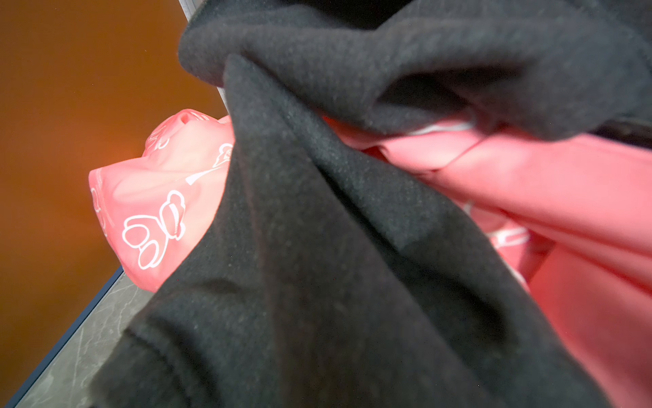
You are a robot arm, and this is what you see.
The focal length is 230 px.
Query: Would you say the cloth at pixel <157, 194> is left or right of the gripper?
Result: left
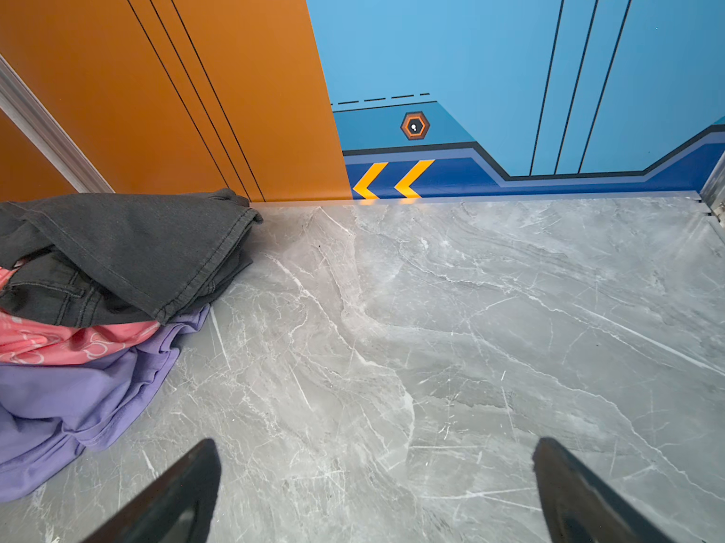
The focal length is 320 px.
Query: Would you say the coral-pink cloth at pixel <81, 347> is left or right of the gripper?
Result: left
